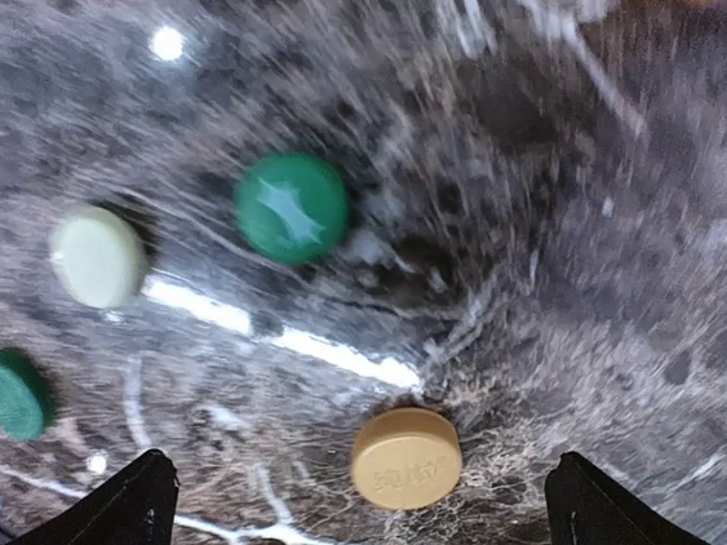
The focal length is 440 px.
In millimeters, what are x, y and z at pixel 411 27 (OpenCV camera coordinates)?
(13, -68, 110)

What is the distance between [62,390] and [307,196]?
134mm

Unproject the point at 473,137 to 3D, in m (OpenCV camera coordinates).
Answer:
(0.031, -0.038, 0.119)

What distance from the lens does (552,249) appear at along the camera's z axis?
0.424ft

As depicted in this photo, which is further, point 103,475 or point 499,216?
point 103,475

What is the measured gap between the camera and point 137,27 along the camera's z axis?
10.8 centimetres

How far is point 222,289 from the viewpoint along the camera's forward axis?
134 millimetres

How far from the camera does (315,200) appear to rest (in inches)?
4.43

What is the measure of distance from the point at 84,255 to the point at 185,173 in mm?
41

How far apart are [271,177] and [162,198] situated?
4.1cm

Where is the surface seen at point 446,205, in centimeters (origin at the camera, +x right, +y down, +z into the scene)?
(2.4, -1.9, 12.6)

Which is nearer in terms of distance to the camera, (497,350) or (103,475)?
(497,350)

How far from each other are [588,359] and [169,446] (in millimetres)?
161

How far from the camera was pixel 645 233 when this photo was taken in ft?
0.417

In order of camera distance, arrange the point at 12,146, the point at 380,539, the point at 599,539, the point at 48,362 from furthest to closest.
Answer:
the point at 380,539 → the point at 48,362 → the point at 12,146 → the point at 599,539

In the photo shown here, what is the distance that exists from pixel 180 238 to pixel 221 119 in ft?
0.127

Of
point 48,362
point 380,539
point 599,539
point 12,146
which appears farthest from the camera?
point 380,539

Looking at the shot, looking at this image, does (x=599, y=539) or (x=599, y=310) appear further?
(x=599, y=310)

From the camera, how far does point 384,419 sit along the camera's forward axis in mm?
144

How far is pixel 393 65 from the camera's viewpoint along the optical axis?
113 millimetres

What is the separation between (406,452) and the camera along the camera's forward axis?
0.454ft

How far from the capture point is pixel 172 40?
11.0 cm

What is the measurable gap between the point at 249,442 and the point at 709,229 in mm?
187
